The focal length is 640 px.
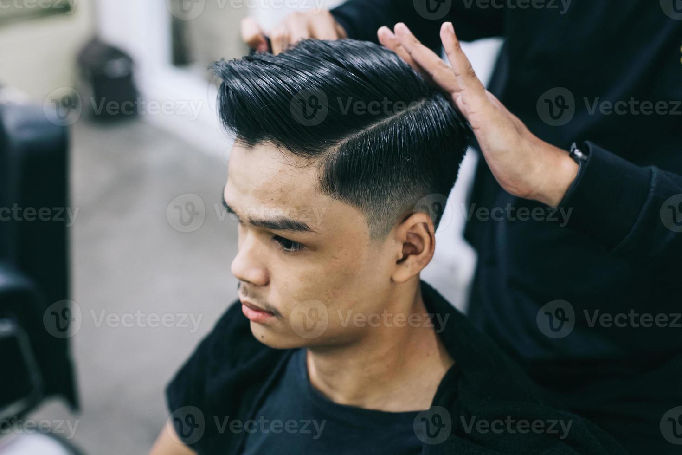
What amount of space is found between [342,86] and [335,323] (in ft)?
1.44

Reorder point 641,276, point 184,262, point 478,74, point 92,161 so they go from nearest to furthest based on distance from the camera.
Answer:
1. point 641,276
2. point 478,74
3. point 184,262
4. point 92,161

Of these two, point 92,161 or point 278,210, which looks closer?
point 278,210

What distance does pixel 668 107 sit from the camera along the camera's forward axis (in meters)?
1.23

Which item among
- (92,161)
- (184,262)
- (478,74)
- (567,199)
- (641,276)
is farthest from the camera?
(92,161)

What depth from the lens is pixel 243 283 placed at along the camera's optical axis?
47.4 inches

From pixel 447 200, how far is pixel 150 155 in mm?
3617

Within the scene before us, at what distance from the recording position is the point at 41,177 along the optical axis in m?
2.26

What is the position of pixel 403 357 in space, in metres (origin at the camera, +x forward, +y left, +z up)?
(1.32, -0.13, -0.27)

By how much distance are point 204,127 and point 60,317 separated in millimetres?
2408

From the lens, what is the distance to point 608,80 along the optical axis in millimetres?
1309

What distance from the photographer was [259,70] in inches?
45.9

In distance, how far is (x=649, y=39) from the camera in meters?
1.23

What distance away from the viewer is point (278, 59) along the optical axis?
46.5 inches

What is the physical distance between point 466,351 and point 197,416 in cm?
68

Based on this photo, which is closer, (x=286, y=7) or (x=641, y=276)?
(x=641, y=276)

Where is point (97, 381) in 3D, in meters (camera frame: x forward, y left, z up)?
(2.87, 1.09, -0.69)

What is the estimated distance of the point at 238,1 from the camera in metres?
4.21

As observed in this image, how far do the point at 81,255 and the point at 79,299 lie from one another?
1.28ft

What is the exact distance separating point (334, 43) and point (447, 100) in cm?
24

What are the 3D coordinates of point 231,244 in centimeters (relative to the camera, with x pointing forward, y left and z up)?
(371, 64, -10)

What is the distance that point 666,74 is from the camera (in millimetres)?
1232

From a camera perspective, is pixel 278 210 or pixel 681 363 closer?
pixel 278 210
